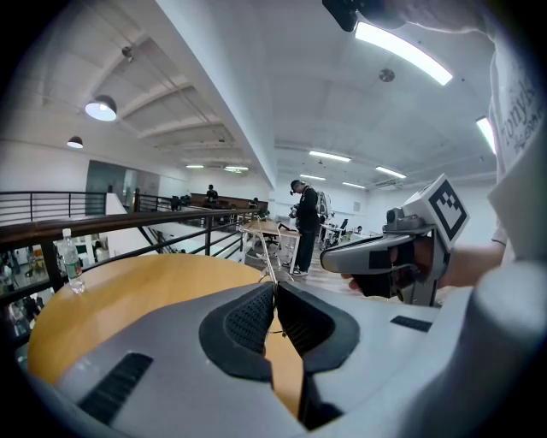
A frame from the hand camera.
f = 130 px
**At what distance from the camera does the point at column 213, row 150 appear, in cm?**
Around 507 cm

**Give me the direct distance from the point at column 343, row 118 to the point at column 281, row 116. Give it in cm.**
Around 167 cm

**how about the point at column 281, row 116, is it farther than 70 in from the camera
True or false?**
True

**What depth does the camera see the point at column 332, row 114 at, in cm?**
Around 261 cm

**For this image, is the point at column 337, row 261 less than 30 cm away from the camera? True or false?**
True

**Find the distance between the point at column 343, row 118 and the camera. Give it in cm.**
Around 265 cm

